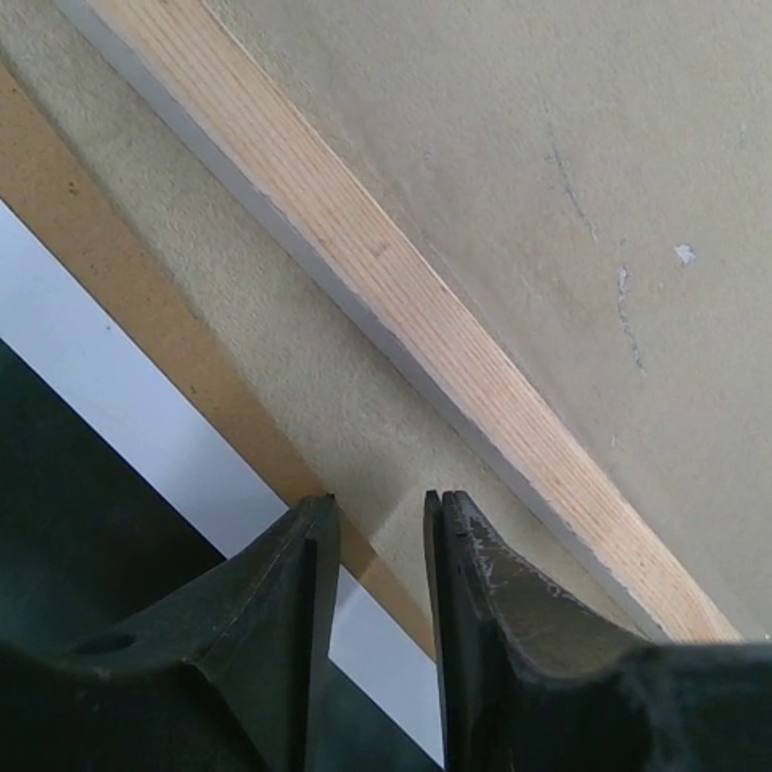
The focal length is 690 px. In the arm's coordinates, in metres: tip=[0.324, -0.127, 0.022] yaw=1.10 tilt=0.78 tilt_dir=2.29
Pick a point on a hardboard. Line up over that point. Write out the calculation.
Hardboard: at (238, 328)
Spot straight below the gripper: (371, 497)
Error right in the image ≈ -0.028 m
Error up in the image ≈ 0.038 m
Image right, in the arm's axes = (cos(yaw), sin(yaw)) = (cos(1.10), sin(1.10)) = (0.454, 0.891)
Image up, in the arm's axes = (-sin(yaw), cos(yaw)) = (-0.891, 0.454)
Move = error right · image right + error up · image up = -0.028 · (0.454, 0.891) + 0.038 · (-0.891, 0.454) = (-0.047, -0.008) m
New position = tip + move = (0.324, -0.127) + (-0.047, -0.008) = (0.277, -0.135) m
Distance to move = √((-0.047)² + (-0.008)²) = 0.048 m
Lined up before moving (within 0.02 m)? 0.048 ≥ 0.02, so no
